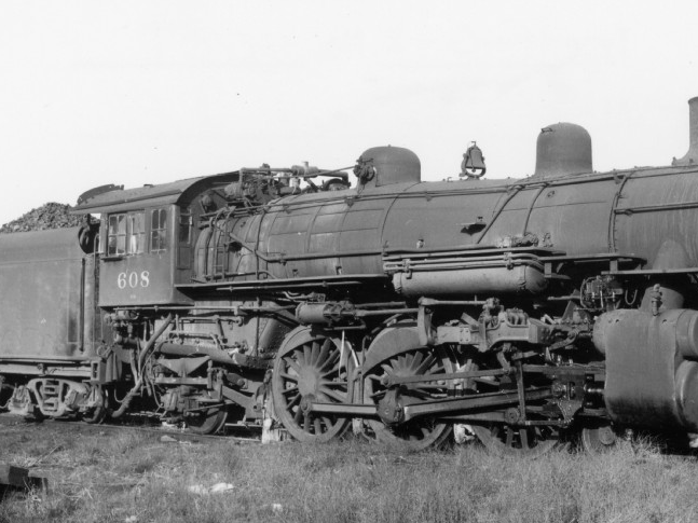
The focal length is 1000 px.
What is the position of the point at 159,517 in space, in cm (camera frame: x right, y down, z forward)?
(-143, 192, 754)

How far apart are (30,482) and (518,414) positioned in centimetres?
504

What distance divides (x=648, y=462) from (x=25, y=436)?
8.48 meters

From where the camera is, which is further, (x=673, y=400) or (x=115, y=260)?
(x=115, y=260)

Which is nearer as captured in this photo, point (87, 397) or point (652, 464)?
point (652, 464)

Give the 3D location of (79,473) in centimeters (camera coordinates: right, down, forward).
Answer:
(-281, 221, 1044)

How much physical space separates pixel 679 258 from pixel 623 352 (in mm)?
1229

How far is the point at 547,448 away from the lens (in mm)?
10533

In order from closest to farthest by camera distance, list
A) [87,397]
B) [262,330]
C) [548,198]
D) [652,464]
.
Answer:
[652,464] → [548,198] → [262,330] → [87,397]

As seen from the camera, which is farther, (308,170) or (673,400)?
(308,170)

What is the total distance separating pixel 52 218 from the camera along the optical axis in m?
30.9

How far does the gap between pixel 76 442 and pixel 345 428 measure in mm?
3462

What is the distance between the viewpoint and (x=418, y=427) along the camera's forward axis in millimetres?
11854

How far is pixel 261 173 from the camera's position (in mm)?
15322

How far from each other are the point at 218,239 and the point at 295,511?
7999 millimetres

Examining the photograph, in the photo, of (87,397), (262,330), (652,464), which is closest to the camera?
(652,464)

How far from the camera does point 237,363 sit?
1378cm

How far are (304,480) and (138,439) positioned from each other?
4.81 m

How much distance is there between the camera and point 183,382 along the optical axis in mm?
14959

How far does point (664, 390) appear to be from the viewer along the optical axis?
950 centimetres

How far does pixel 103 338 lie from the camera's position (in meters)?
16.3

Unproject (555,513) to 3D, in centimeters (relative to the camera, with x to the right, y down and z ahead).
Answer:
(145, 178, 708)

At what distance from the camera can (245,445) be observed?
12205 millimetres
